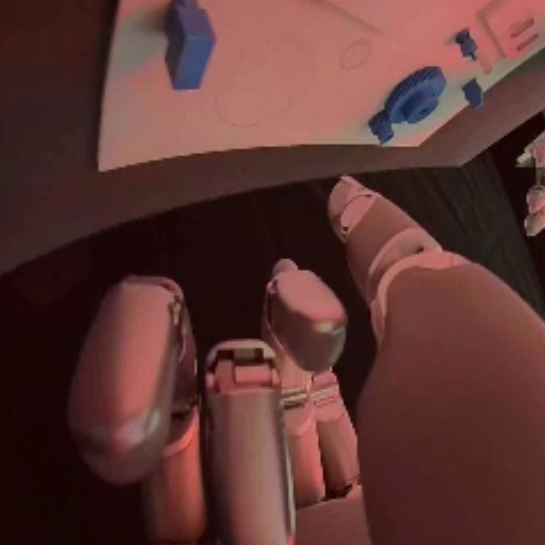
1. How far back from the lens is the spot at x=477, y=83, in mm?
266 millimetres
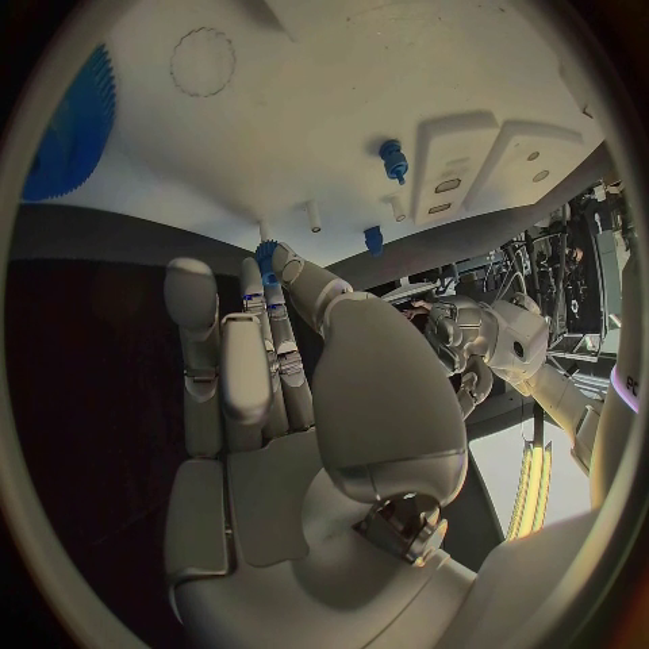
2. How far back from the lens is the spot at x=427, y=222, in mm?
193 millimetres
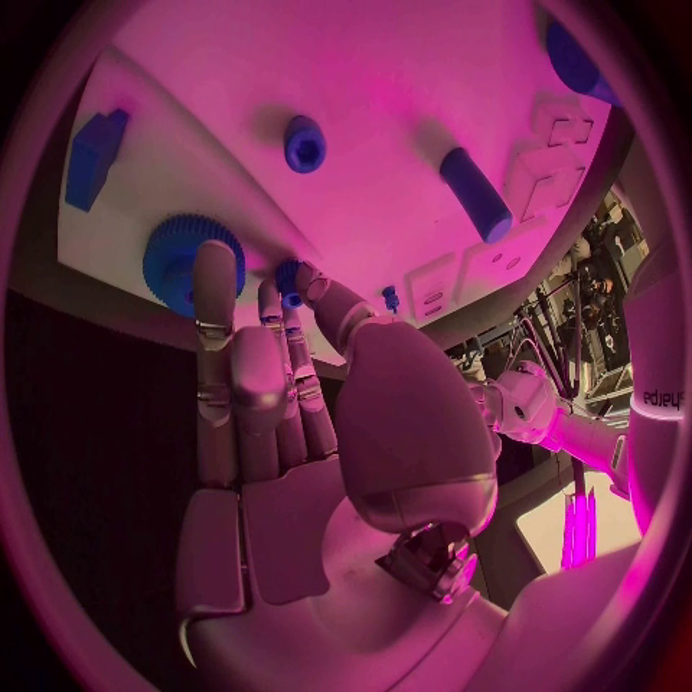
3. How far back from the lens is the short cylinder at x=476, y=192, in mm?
60 millimetres
